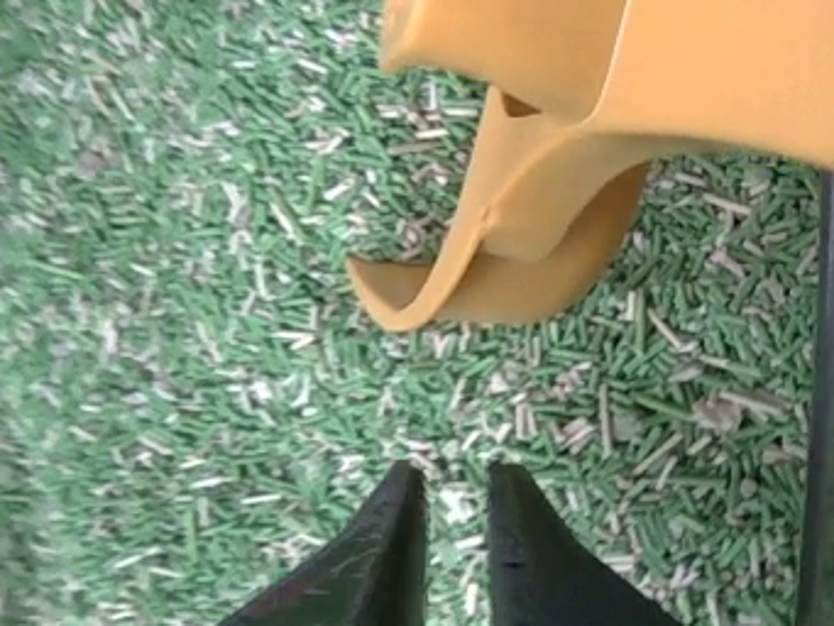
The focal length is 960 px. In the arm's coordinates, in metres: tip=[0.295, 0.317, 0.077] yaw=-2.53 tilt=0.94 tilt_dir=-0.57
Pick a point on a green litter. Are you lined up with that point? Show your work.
Green litter: at (189, 135)
Where the gripper would land if lowered vertically: (555, 451)
Error right in the image ≈ -0.087 m
Error up in the image ≈ 0.066 m
Image right, in the arm's axes = (cos(yaw), sin(yaw)) = (cos(-2.53), sin(-2.53)) = (-0.819, -0.574)
Image up, in the arm's axes = (-sin(yaw), cos(yaw)) = (0.574, -0.819)
Move = error right × image right + error up × image up = -0.087 × (-0.819, -0.574) + 0.066 × (0.574, -0.819) = (0.109, -0.004) m
New position = tip + move = (0.295, 0.317) + (0.109, -0.004) = (0.404, 0.313) m
Length of the move = √(0.109² + (-0.004)²) = 0.109 m
Lined up (within 0.02 m)? 0.109 ≥ 0.02, so no
